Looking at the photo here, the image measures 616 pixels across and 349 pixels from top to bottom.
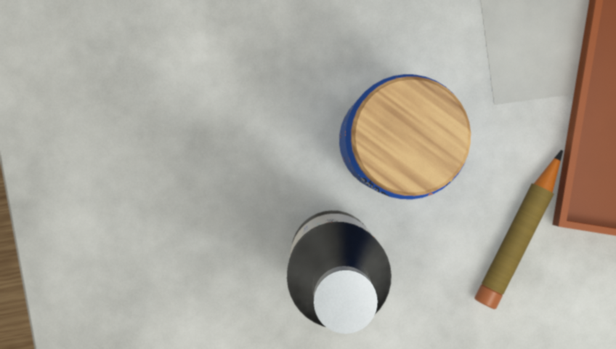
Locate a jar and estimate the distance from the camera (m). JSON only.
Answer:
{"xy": [405, 137], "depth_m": 0.532}

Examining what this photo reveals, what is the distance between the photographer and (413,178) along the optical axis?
20.95 inches

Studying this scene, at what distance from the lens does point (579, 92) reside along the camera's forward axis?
2.155ft

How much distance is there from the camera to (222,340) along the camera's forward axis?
0.676 metres

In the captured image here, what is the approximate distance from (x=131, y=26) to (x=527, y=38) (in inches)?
11.15

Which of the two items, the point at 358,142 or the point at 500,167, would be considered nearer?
the point at 358,142

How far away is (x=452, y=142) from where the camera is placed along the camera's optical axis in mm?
532

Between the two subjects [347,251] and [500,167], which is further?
[500,167]

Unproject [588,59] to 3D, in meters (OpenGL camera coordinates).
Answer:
(0.195, 0.080, -0.653)

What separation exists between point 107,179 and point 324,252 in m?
0.230

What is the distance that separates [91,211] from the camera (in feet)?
2.210

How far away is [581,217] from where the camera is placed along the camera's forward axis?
2.196 feet

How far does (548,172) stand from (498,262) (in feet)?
0.238

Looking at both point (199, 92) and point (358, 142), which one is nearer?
point (358, 142)

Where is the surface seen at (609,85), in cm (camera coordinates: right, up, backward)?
(21.4, 6.3, -66.8)

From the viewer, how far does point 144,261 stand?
67.4cm

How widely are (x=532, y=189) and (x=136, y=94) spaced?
0.289 metres

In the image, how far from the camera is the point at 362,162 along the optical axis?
1.746 feet
